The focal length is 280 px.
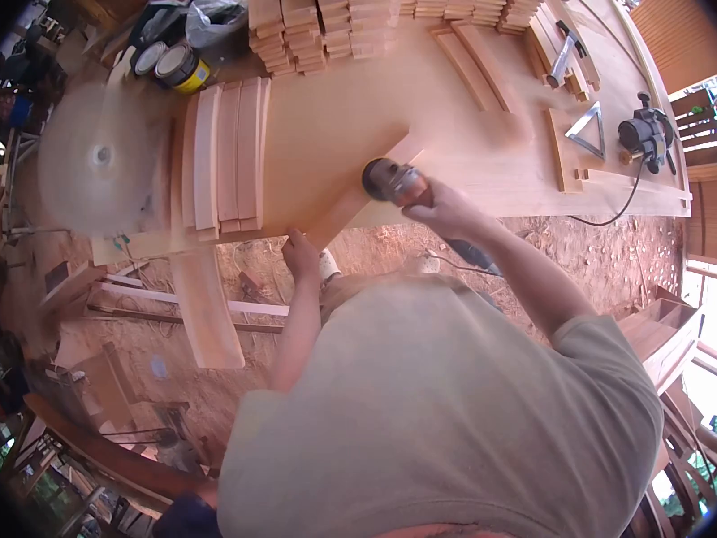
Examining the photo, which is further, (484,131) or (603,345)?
(484,131)

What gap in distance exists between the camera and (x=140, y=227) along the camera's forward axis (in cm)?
51.8

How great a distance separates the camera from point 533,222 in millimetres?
1276

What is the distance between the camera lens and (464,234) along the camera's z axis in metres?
0.392

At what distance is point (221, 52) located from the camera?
0.490 m

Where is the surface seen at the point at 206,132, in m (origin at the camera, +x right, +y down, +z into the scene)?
(-0.328, -0.292, 0.474)

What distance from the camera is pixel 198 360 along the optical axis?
24.37 inches

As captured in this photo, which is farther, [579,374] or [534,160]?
[534,160]

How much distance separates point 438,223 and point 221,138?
493 millimetres

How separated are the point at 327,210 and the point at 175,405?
1.678 metres

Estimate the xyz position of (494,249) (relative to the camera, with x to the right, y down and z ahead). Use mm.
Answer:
(195, -27, 361)

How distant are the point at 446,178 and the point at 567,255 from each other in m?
1.277

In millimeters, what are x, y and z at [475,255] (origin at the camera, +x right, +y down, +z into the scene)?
(208, -24, 456)

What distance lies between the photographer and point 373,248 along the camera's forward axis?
134.4cm

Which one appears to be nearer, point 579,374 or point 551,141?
point 579,374

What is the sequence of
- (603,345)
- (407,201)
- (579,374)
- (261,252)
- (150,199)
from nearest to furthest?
(579,374) < (603,345) < (407,201) < (150,199) < (261,252)

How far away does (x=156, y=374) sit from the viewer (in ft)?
4.367

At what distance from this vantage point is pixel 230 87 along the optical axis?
488 mm

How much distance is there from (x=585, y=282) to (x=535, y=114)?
1.382 m

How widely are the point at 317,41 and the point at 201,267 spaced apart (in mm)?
565

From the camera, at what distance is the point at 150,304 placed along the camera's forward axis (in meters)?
1.361

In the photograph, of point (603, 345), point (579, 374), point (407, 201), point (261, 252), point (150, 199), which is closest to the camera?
point (579, 374)

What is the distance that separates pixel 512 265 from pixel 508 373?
194mm
